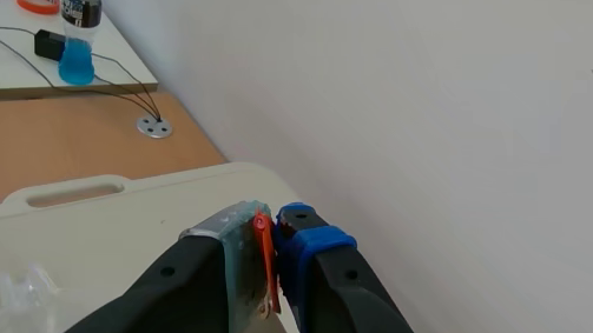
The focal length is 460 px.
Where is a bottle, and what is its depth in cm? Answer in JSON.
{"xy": [81, 2], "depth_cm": 85.8}
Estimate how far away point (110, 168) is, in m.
0.856
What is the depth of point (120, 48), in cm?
112.6
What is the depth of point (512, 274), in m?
0.611
